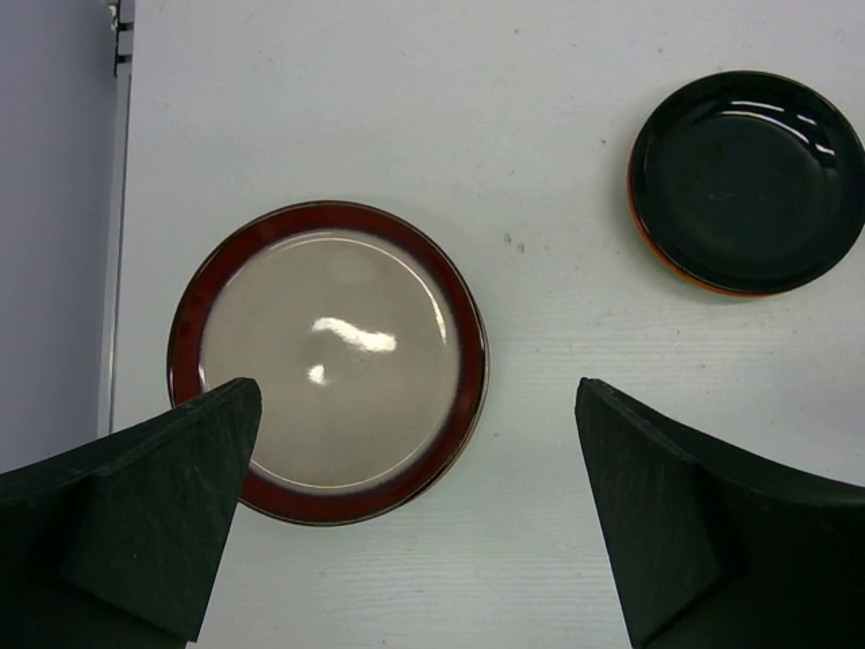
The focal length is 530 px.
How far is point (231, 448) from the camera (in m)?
0.131
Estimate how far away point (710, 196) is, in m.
0.347
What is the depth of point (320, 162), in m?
0.394
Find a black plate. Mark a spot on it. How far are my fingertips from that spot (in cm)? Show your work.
Where the fingertips would meet: pixel (415, 389), depth ≈ 14.9 cm
Black plate: pixel (746, 176), depth ≈ 34.7 cm
Ahead = object depth - fingertip depth = 34.7 - 14.9 = 19.8 cm
Right of the fingertips ≈ 21.2 cm
Down from the fingertips ≈ -11.9 cm
Distance = √(ahead² + right² + down²) = √(19.8² + 21.2² + (-11.9)²) = 31.4 cm
